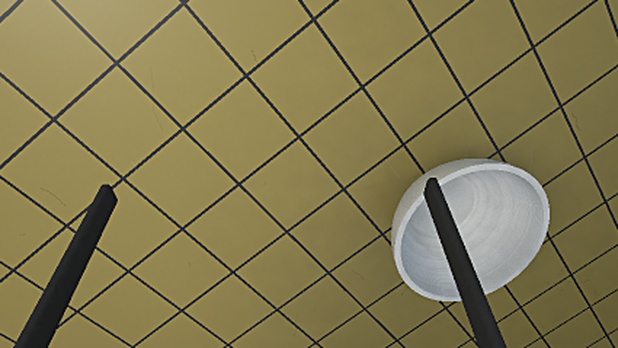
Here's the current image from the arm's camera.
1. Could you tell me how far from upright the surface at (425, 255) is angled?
36 deg
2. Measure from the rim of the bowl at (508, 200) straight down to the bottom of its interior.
0.039 metres
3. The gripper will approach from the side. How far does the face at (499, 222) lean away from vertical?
34 deg
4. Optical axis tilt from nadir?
27 deg
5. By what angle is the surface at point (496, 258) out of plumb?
21 deg
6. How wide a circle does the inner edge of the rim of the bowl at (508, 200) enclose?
0.090 metres
